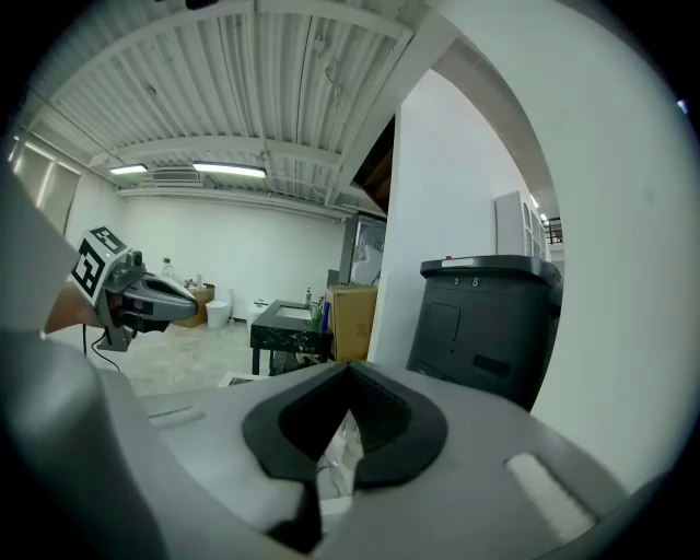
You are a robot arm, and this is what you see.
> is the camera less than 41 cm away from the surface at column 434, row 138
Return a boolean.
False
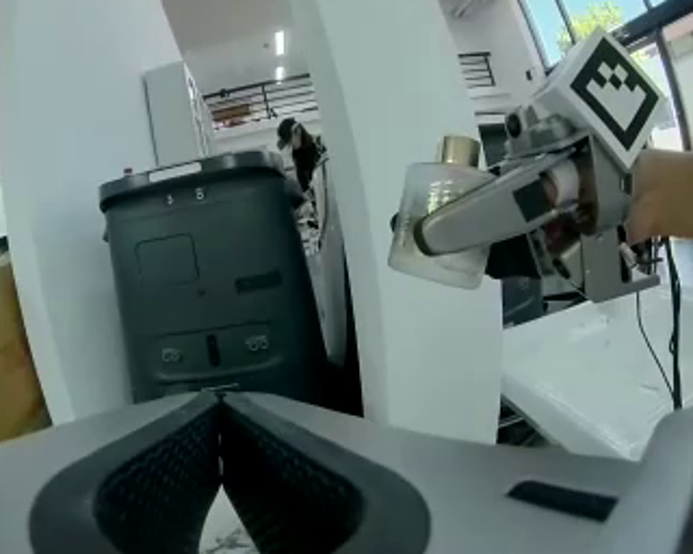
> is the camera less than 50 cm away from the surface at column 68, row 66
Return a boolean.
False
